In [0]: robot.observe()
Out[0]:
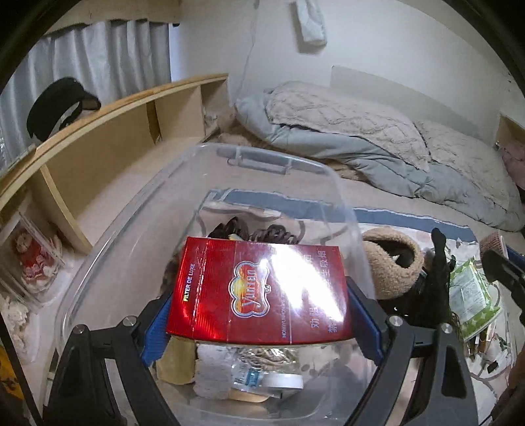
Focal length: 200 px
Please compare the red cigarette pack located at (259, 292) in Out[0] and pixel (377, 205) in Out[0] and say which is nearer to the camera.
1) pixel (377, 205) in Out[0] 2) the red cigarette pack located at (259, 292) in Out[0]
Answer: 2) the red cigarette pack located at (259, 292) in Out[0]
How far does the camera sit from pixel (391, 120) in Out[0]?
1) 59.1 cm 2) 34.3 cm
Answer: 1) 59.1 cm
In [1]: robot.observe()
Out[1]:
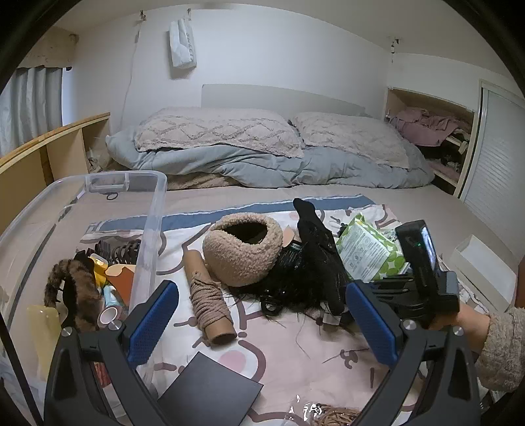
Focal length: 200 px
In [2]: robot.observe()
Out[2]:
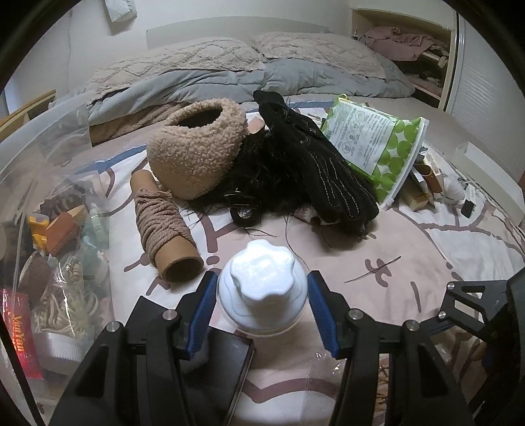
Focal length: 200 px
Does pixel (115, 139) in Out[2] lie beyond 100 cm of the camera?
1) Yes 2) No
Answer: 2) No
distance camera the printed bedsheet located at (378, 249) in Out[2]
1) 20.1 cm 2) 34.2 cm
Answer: 1) 20.1 cm
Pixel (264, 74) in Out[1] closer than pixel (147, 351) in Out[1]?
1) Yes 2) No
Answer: 2) No
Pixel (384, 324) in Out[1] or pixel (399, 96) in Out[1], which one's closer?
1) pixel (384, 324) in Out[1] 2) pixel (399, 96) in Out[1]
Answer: 1) pixel (384, 324) in Out[1]
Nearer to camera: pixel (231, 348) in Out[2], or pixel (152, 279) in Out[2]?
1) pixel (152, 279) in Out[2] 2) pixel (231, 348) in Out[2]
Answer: 2) pixel (231, 348) in Out[2]
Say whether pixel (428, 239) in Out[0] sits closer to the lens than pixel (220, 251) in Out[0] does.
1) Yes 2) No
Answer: 2) No
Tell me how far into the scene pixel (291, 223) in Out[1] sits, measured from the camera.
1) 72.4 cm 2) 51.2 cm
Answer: 2) 51.2 cm
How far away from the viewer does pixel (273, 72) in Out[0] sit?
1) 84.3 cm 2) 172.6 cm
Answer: 1) 84.3 cm
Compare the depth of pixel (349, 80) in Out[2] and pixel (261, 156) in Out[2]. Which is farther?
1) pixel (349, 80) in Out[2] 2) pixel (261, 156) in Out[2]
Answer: 1) pixel (349, 80) in Out[2]
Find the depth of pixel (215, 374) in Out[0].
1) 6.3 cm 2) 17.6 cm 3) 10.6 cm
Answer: 2) 17.6 cm
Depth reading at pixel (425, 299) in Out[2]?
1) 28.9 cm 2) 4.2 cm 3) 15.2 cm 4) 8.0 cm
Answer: 3) 15.2 cm
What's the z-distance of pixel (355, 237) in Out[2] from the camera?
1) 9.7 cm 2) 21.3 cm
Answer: 2) 21.3 cm
